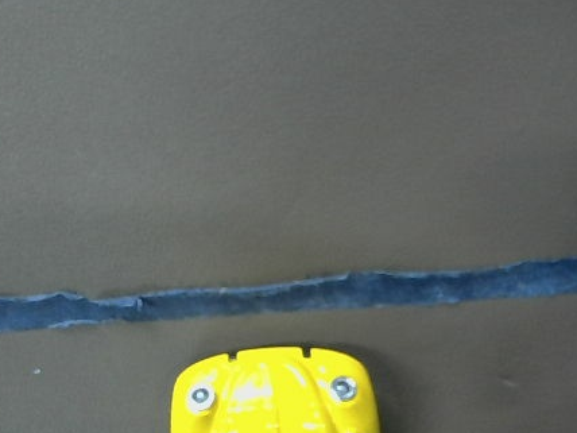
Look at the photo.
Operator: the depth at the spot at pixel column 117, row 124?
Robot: 13.8 centimetres.
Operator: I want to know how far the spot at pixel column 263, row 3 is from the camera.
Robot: 13.1 centimetres.
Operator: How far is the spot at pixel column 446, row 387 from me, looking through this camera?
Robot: 16.3 centimetres.
